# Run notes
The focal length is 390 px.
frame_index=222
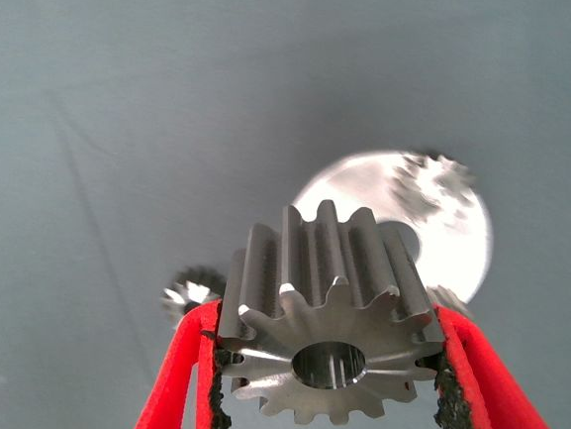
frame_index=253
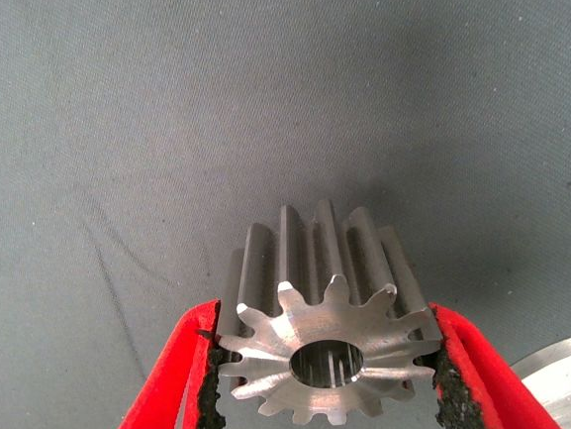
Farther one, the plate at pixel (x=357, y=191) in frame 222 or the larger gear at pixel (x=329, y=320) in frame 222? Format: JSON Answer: {"estimate": "plate"}
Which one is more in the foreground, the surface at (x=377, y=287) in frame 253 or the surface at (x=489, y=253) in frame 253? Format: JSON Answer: {"estimate": "surface at (x=377, y=287) in frame 253"}
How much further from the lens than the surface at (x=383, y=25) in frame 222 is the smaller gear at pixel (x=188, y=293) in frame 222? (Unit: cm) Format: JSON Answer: {"estimate_cm": 5.9}
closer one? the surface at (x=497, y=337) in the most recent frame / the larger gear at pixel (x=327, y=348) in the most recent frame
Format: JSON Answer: {"estimate": "larger gear at pixel (x=327, y=348) in the most recent frame"}
